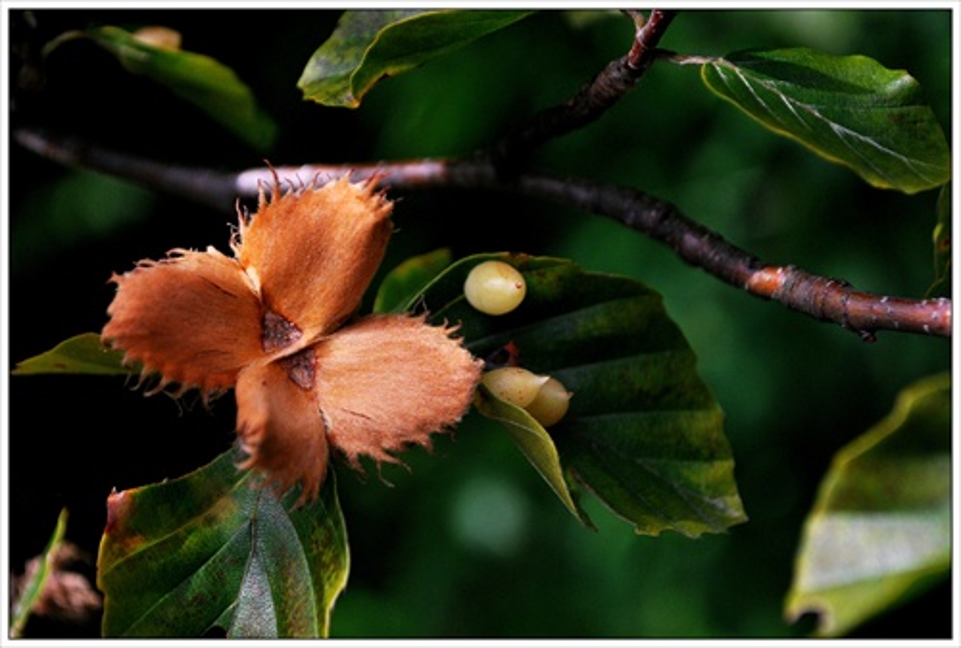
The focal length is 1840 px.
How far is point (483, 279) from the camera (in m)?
0.240
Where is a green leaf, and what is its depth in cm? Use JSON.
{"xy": [612, 389], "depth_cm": 25.6}
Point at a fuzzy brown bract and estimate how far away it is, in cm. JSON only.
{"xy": [295, 337], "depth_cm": 22.5}
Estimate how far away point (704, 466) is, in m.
0.257
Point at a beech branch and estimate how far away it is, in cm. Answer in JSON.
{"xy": [552, 187], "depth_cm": 26.6}
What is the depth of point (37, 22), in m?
0.292
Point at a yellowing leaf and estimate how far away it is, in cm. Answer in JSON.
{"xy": [881, 516], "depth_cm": 22.9}
